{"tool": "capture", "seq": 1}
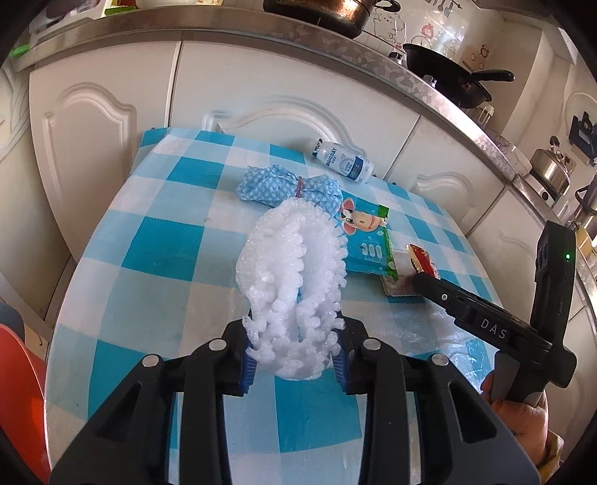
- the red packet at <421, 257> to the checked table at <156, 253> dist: 8.8 inches
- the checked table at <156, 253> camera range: 5.8 inches
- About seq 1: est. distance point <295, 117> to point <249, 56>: 4.9 inches
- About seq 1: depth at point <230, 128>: 12.7 inches
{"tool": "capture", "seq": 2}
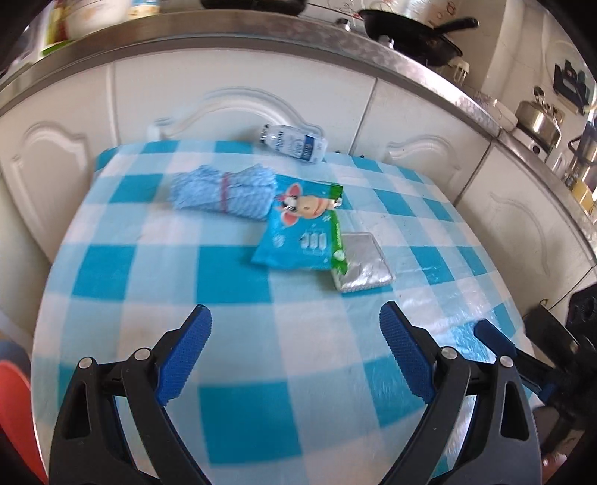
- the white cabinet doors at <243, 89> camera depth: 10.6 inches
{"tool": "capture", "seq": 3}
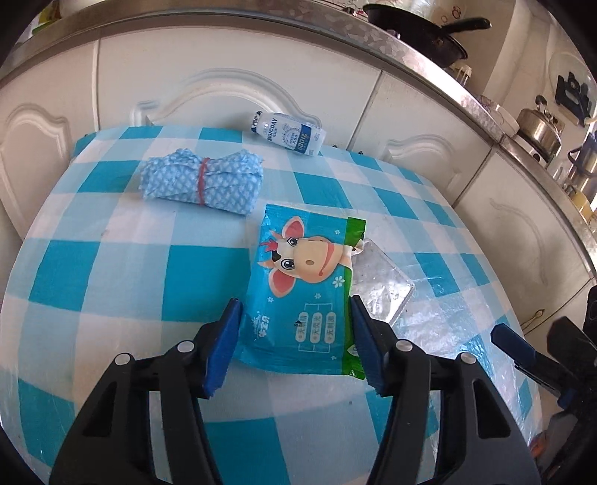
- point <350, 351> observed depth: 3.9 inches
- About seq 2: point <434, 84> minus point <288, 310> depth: 4.1 inches
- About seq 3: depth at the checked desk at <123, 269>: 4.6 inches
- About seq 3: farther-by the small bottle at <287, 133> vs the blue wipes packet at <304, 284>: 5.3 inches
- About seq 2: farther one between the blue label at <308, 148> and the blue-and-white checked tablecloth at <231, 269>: the blue label
